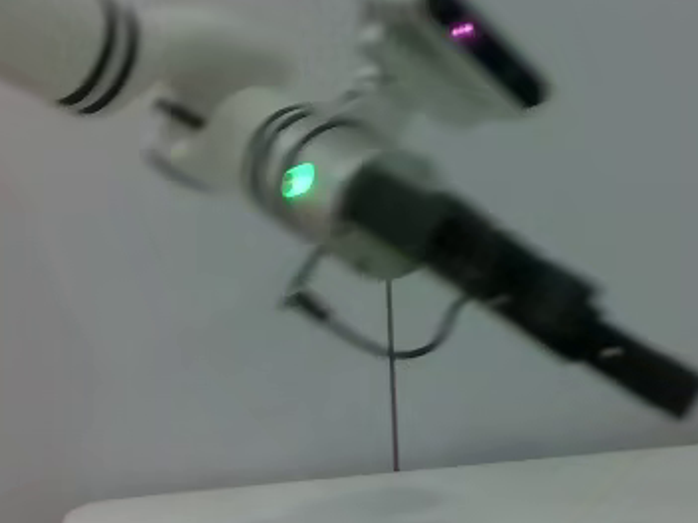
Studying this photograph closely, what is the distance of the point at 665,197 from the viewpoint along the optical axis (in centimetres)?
85.8

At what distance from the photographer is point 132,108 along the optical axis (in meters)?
0.784

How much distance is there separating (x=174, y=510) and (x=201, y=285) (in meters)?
0.148

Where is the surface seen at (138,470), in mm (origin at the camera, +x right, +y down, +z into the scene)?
(-140, 139, 811)

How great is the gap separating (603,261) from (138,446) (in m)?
0.348

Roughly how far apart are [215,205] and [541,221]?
22.7 cm

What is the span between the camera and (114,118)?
0.783 meters

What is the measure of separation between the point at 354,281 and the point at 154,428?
16.6 cm

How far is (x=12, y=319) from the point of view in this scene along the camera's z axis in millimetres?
788

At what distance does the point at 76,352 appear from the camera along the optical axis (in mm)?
797

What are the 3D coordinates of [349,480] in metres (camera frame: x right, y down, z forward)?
(0.000, 0.149, 0.815)

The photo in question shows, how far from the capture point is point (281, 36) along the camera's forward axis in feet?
2.600

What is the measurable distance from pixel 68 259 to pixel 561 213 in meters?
0.335

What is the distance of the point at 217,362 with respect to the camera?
0.814 meters

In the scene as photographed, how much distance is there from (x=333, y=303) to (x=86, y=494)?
0.205 m

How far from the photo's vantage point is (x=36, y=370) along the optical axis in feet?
2.604

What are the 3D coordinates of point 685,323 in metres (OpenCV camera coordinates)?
(0.248, 0.045, 0.873)

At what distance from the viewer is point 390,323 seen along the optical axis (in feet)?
2.729
